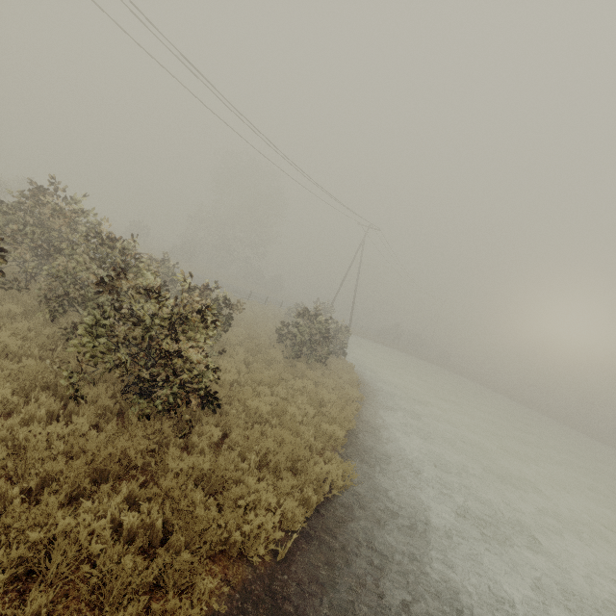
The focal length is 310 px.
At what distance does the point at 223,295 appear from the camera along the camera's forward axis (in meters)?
10.8

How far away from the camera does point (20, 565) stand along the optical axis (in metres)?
3.16

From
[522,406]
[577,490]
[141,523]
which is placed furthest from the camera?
[522,406]

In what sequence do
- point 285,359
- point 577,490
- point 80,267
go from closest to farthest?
point 80,267
point 285,359
point 577,490

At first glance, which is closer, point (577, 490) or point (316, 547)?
point (316, 547)

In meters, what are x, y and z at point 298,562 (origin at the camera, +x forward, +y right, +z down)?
(4.67, -0.14, 3.86)

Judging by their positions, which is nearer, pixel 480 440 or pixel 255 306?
pixel 480 440

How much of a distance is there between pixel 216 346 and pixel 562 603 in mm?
11414

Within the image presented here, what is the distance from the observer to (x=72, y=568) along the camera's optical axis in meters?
3.21

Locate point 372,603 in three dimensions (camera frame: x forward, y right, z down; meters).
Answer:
(4.56, 0.96, 4.37)

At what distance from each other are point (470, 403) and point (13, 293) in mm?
31448

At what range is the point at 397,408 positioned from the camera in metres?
15.6

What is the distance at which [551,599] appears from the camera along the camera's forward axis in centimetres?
645

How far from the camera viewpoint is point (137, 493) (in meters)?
4.38

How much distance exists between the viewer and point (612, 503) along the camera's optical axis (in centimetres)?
1602

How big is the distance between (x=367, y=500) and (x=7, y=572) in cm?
609

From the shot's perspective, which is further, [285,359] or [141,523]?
[285,359]

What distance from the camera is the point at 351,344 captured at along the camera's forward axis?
3309 centimetres

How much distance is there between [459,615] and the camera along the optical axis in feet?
16.5

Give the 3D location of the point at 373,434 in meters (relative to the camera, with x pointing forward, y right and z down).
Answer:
(10.84, 2.32, 4.46)

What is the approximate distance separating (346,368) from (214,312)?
477 inches
